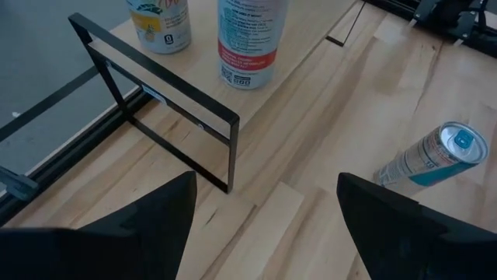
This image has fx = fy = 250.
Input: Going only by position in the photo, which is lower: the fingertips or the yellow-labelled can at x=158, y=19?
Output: In the photo, the fingertips appear lower than the yellow-labelled can at x=158, y=19.
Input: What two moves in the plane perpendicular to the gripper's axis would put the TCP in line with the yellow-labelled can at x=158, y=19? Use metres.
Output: It's 0.096 m left and 0.084 m up.
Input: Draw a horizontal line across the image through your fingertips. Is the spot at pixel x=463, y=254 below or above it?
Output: In the image, the spot at pixel x=463, y=254 is below the fingertips.
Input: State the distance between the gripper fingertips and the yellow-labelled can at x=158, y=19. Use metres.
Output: I estimate 0.206 m.
